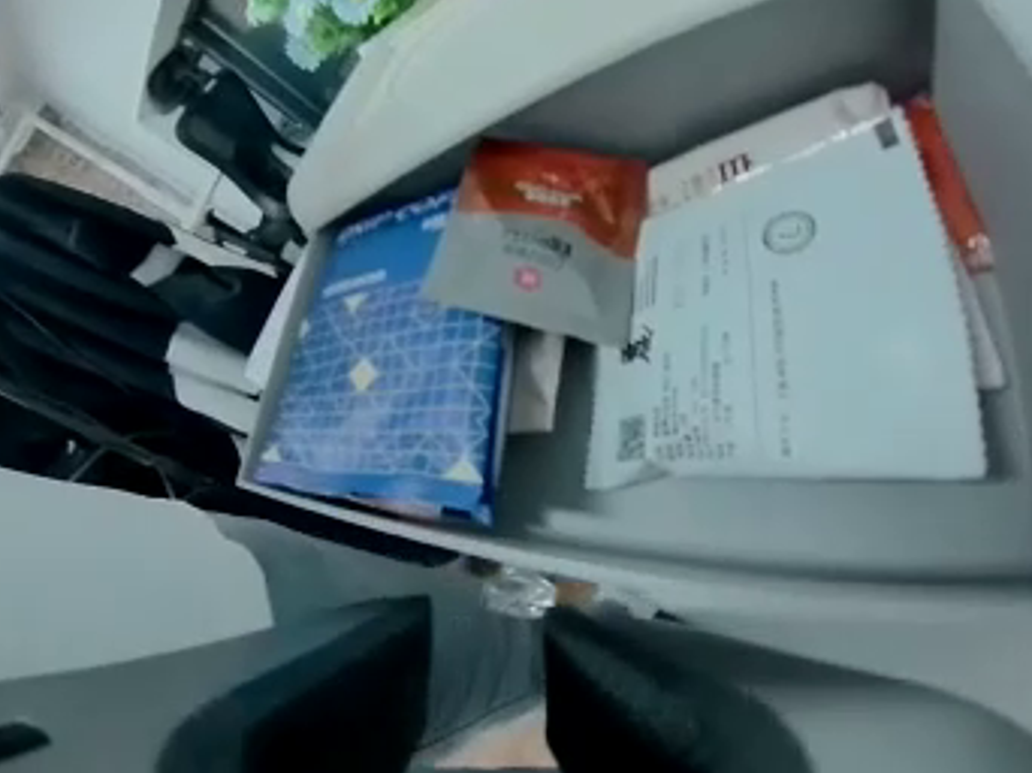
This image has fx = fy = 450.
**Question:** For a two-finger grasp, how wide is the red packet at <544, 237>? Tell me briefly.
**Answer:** roughly 56 mm

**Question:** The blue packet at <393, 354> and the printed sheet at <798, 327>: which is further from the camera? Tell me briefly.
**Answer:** It would be the blue packet.

